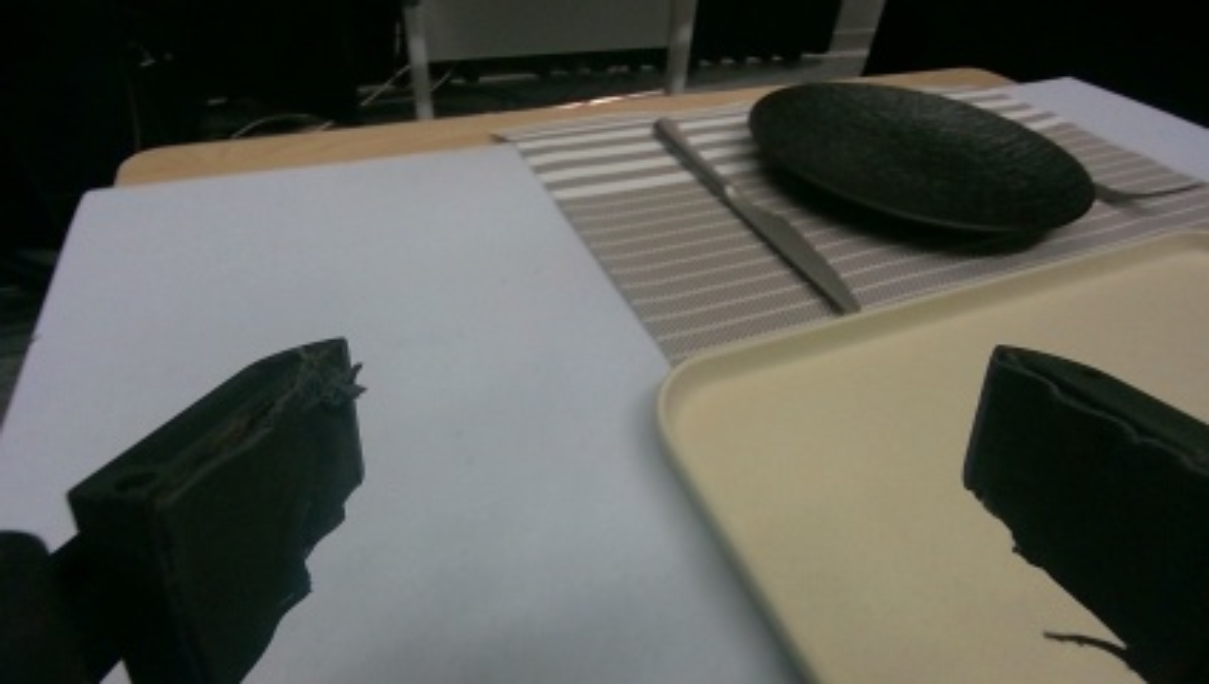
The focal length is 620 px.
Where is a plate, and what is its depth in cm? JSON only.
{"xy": [899, 149], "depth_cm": 41.9}
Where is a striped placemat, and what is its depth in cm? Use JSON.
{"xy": [711, 292], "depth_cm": 29.9}
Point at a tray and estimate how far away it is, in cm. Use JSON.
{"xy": [816, 420], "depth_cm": 23.7}
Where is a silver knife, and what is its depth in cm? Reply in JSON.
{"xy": [788, 240], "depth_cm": 33.1}
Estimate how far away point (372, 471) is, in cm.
21.1
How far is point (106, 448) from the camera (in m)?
0.211
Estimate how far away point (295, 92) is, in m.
1.579
